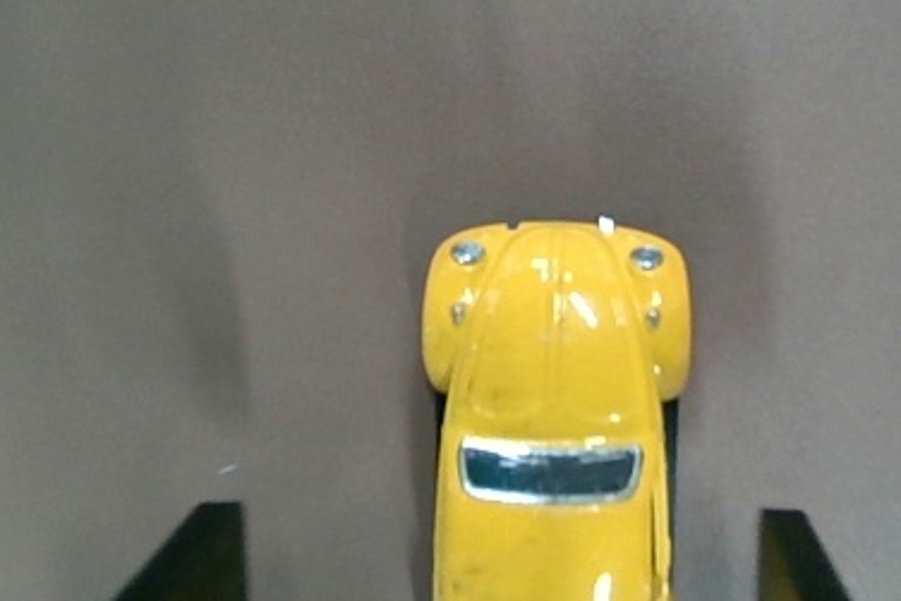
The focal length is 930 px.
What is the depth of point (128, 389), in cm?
18.3
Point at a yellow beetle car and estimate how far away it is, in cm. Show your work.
Position in the image: (557, 334)
Endpoints: (437, 490), (669, 490)
Size in the image = 669 - 437 = 232 px
Actual size ≈ 3.9 cm
Depth = focal length × actual size / size in the image = 930 × 3.9 / 232 = 15.6 cm
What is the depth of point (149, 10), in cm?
17.6
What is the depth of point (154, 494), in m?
0.18
